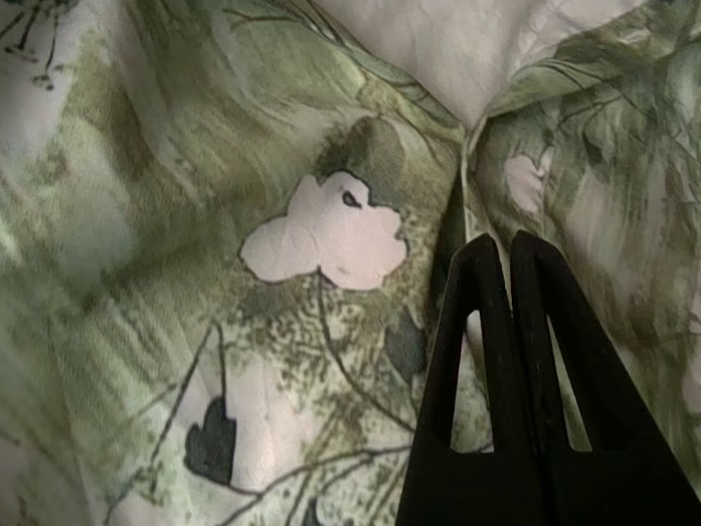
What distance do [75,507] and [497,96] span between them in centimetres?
19.0

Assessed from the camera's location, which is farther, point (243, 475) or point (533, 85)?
point (533, 85)

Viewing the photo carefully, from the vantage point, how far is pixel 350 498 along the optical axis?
18.9 cm

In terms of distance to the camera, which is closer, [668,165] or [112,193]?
[112,193]

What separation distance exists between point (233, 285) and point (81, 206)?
0.151ft

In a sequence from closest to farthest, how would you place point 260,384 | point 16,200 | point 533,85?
point 16,200, point 260,384, point 533,85

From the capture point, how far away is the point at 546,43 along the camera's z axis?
257 mm

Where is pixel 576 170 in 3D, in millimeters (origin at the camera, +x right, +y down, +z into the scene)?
(93, -38, 259)

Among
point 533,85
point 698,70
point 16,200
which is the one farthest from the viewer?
point 698,70

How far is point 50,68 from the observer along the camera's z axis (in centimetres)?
16.8

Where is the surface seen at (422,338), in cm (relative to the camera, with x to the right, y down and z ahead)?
(2.3, 2.4, 20.1)

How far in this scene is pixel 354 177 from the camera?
21.3 cm

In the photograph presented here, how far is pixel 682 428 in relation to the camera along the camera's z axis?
0.26 m

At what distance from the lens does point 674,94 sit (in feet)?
1.00

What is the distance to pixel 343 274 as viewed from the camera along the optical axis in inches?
8.07

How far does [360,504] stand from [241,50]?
14.0 centimetres

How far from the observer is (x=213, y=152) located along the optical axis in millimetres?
194

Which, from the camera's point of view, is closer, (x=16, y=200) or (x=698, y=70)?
(x=16, y=200)

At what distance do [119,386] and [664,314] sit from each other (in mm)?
221

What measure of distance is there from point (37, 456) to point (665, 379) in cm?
23.0

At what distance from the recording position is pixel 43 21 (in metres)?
0.17

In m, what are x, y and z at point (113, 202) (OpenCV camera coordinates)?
(-0.058, -0.015, 0.173)

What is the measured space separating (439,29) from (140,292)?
143mm
